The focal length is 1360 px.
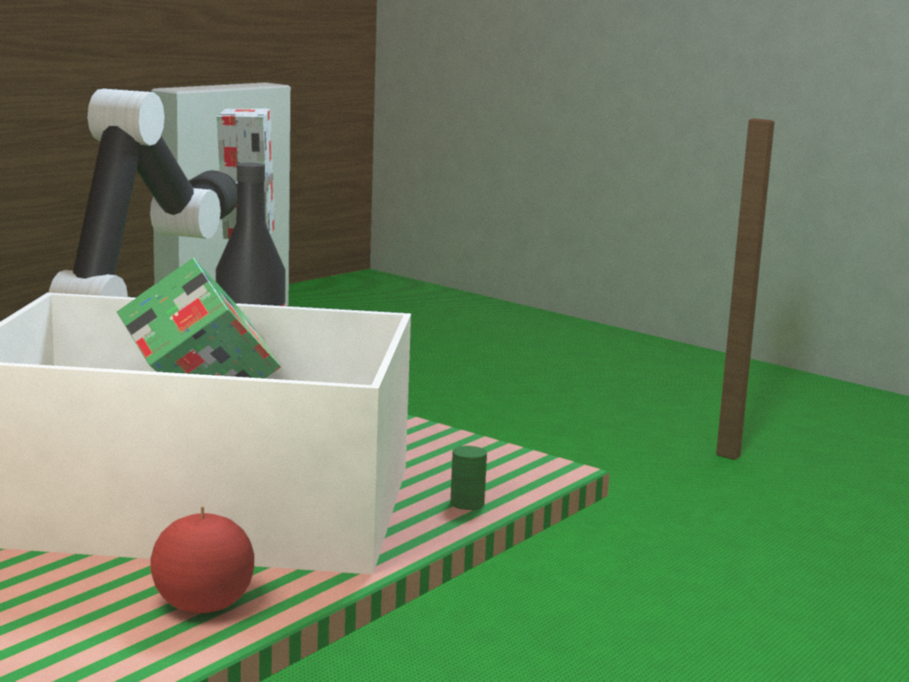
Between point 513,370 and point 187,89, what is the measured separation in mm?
1580

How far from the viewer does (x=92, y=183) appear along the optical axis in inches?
67.41

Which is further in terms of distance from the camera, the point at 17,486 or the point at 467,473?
the point at 467,473

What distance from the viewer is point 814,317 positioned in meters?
4.247

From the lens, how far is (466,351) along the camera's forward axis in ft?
14.322

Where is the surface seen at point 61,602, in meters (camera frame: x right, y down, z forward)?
(-0.321, 0.213, 1.112)

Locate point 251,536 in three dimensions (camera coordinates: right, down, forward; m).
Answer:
(-0.177, 0.170, 1.186)

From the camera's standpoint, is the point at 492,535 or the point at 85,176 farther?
the point at 85,176

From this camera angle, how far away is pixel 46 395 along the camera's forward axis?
1166mm

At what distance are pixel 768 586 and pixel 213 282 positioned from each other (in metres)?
1.799

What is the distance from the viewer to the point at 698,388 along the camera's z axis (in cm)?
407.3

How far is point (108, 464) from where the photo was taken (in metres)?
1.179

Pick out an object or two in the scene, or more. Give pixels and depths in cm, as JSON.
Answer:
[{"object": "cylinder", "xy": [468, 477], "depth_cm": 132.8}]

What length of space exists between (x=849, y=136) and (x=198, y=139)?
6.820 ft

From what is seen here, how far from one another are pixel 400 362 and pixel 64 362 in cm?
37.4

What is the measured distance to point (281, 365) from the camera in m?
1.411

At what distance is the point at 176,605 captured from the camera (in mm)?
1083

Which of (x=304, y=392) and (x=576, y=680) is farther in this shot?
(x=576, y=680)
